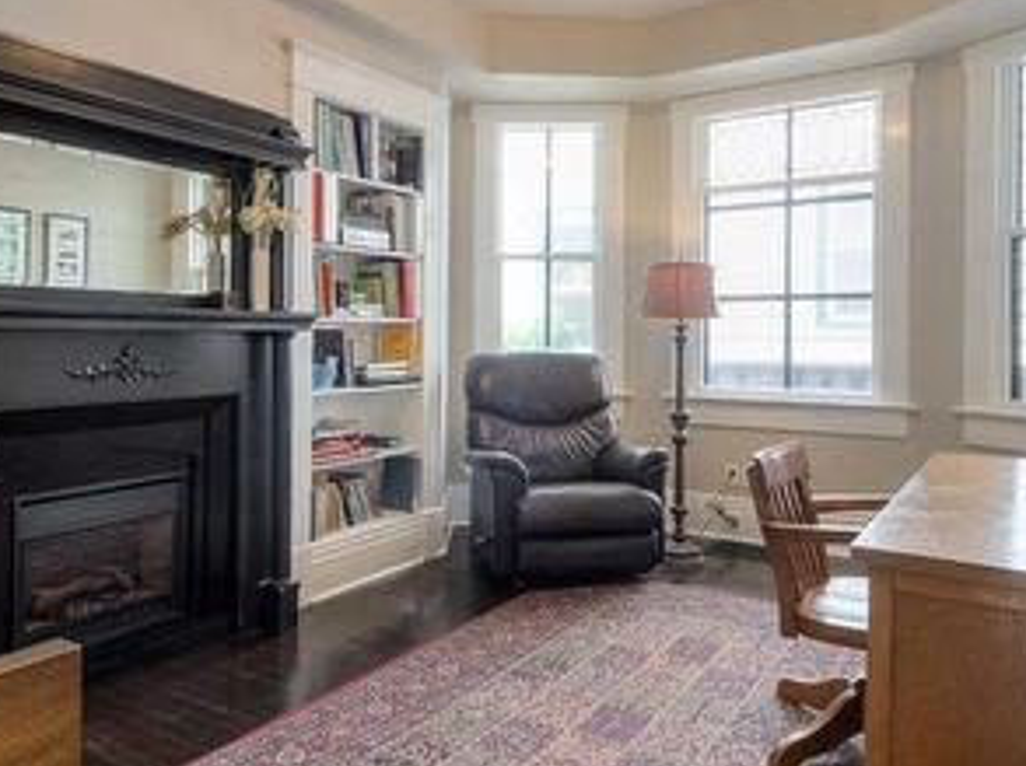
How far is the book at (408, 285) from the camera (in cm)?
404.7
